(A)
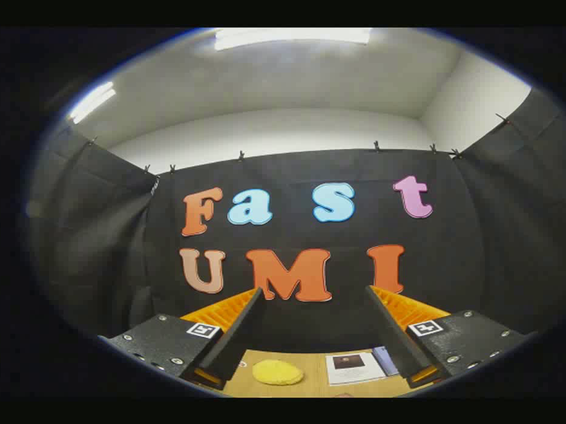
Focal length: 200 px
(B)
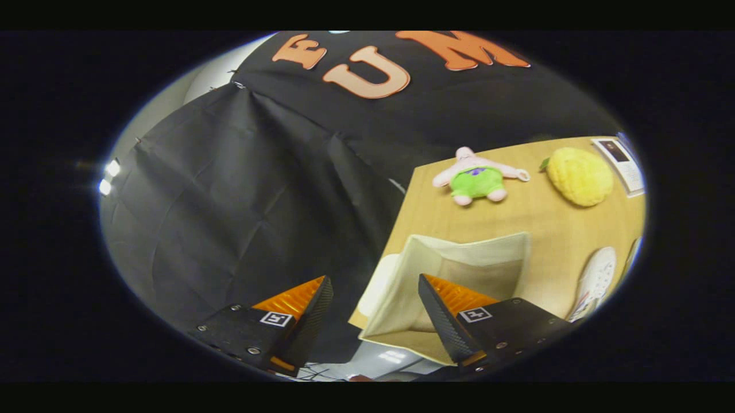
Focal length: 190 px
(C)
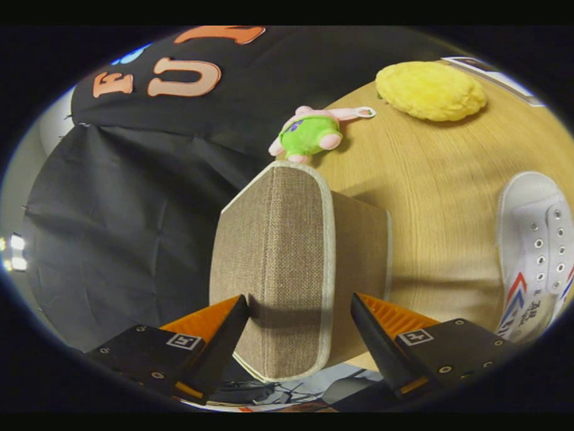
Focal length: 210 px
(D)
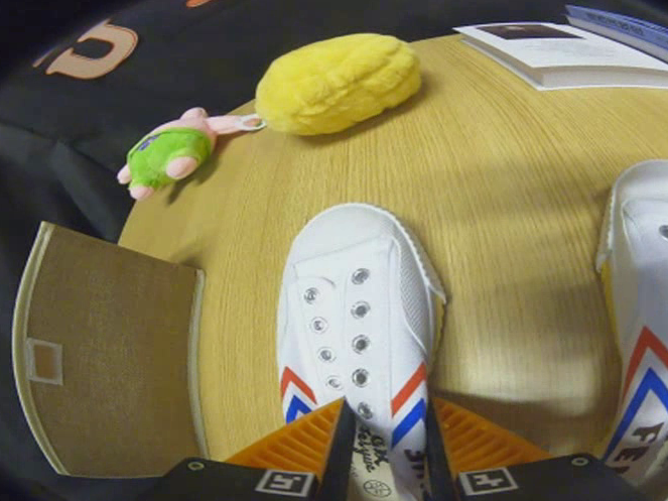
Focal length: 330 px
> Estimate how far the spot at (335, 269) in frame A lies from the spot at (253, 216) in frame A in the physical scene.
~17.2 inches
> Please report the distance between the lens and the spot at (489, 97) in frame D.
9.3 inches or so.
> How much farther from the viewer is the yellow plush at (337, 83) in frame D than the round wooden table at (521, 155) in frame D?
Around 1.9 inches, I think.
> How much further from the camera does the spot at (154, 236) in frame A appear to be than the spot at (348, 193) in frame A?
Something like 7.8 inches.
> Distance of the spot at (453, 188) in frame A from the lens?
The depth is 27.9 inches.
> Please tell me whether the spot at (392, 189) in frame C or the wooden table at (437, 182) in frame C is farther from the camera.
The spot at (392, 189) in frame C, I'd say.
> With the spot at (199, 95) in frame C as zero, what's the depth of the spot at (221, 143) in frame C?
The gap is 14.3 inches.
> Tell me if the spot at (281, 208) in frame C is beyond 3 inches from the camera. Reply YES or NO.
YES
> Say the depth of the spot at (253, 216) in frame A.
It's 34.7 inches away.
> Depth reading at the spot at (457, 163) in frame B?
Depth: 19.0 inches.
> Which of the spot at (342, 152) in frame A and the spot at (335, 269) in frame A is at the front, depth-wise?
It's the spot at (335, 269) in frame A.
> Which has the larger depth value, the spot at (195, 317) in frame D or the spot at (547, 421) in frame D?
That's the spot at (195, 317) in frame D.
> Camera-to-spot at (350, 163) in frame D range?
That's 11.2 inches.
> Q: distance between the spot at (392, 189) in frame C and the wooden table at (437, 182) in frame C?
They're about 3.3 inches apart.
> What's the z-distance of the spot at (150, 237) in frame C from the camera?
Looks like 32.2 inches.
